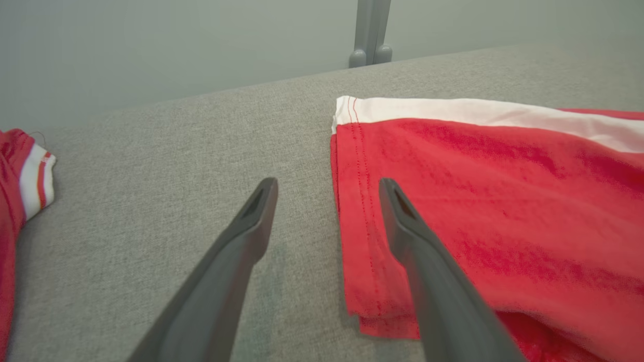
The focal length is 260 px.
The camera is separated from the surface at (x=309, y=250) by 0.139 meters.
Looking through the camera, the surface at (x=135, y=184) is about 0.170 meters away.
The additional distance from the camera to the surface at (x=130, y=182), beyond the surface at (x=493, y=329), is 0.117 meters.
The surface at (x=566, y=146) sits 0.148 meters from the camera.
Looking through the camera, the surface at (x=525, y=267) is about 0.109 meters away.
The distance between the lens and the surface at (x=600, y=166) is 0.142 meters.
The surface at (x=566, y=146) lies at a distance from the surface at (x=600, y=166) of about 0.021 meters.
From the surface at (x=130, y=182) to the surface at (x=135, y=184) it is 0.005 meters.
